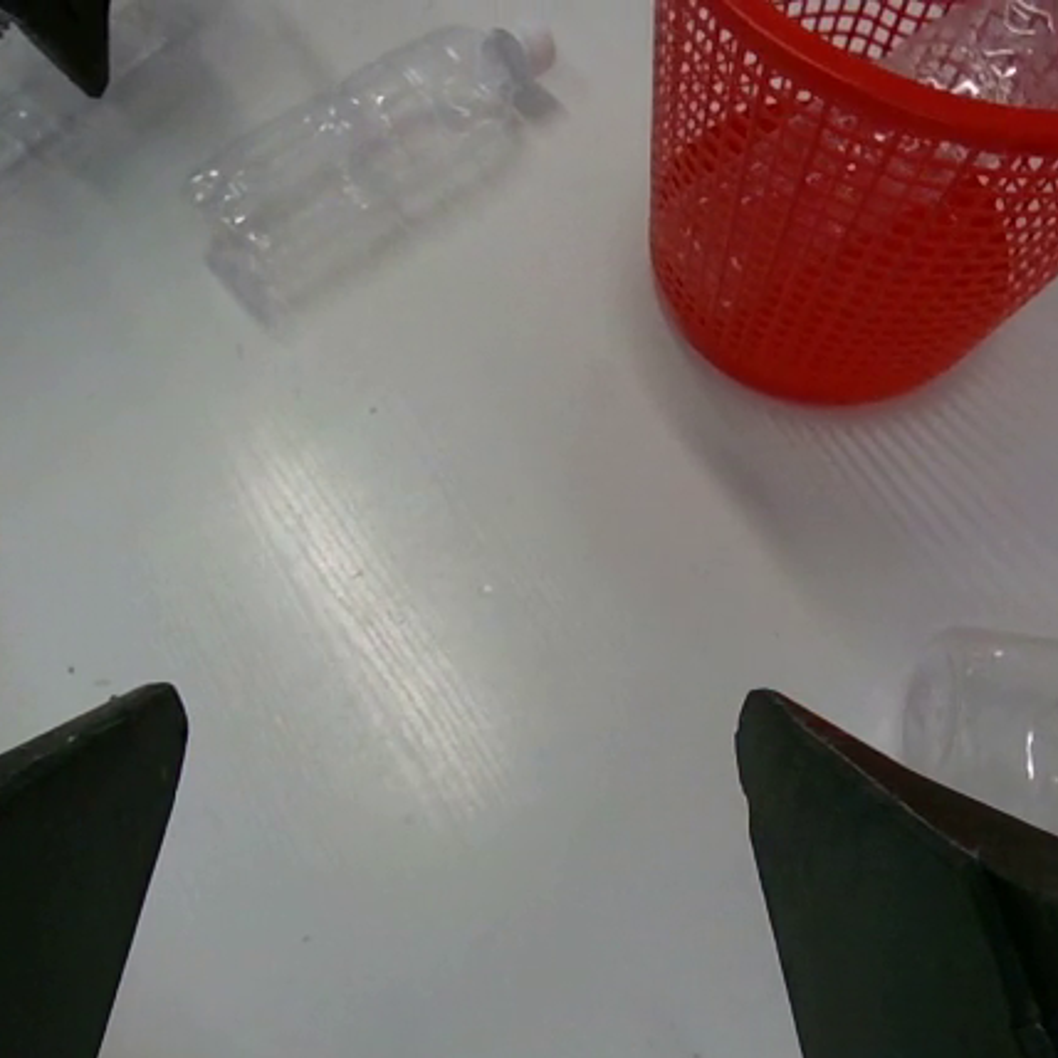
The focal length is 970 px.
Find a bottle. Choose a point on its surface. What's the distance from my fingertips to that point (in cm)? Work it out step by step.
Where the fingertips would meet: at (456, 711), depth ≈ 14.9 cm
Bottle: at (310, 196), depth ≈ 52.5 cm
Forward = object depth - fingertip depth = 52.5 - 14.9 = 37.6 cm
Right of the fingertips ≈ -9.4 cm
Down from the fingertips ≈ -23.1 cm
Distance = √(forward² + right² + down²) = √(37.6² + (-9.4)² + (-23.1)²) = 45.1 cm
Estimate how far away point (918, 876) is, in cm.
8.6
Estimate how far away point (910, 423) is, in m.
0.475
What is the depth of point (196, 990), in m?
0.390
